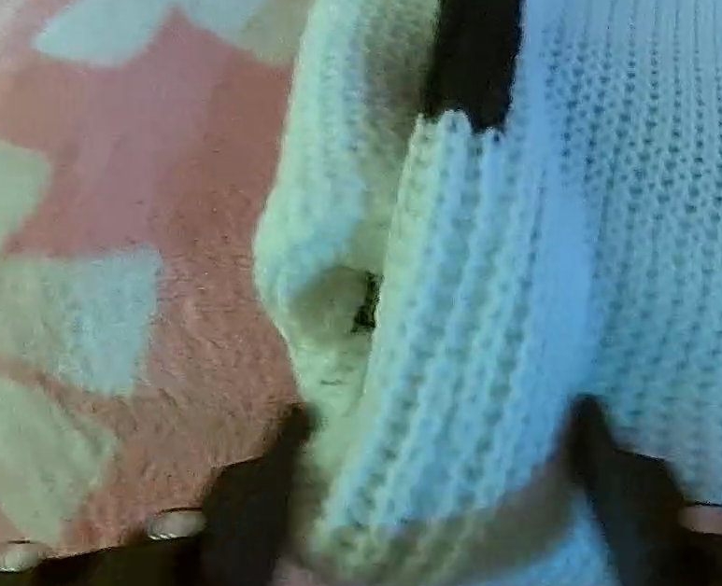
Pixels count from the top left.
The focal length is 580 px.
| depth at point 349,84 | 4.3 inches |
| depth of point 28,19 | 6.1 inches |
| depth to point 82,172 | 5.3 inches |
| point 559,419 observed depth | 3.8 inches |
| range to point 230,76 | 5.8 inches |
| point 360,179 distance to camera | 3.9 inches |
| depth to point 97,131 | 5.5 inches |
